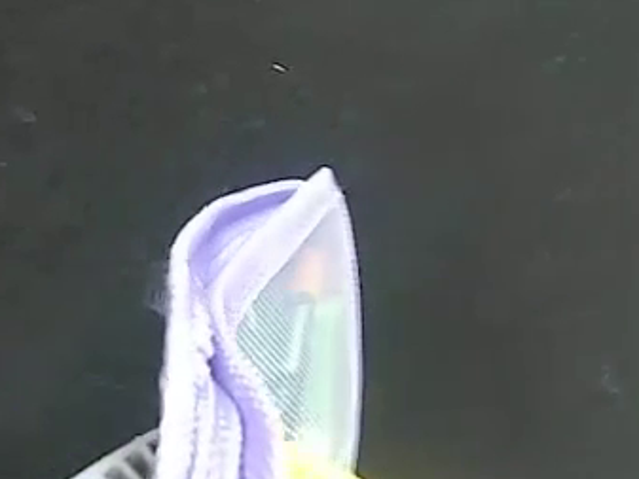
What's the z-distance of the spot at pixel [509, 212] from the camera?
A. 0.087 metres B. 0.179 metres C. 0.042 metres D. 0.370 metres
D. 0.370 metres
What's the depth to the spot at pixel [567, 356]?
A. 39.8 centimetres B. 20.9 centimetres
A. 39.8 centimetres
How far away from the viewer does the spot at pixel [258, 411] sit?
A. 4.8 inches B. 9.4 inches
A. 4.8 inches
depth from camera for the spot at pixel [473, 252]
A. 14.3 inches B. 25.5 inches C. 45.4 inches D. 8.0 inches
A. 14.3 inches
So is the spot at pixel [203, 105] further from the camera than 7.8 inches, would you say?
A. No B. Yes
B. Yes
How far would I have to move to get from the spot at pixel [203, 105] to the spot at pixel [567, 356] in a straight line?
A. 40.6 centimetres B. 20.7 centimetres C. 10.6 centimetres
B. 20.7 centimetres
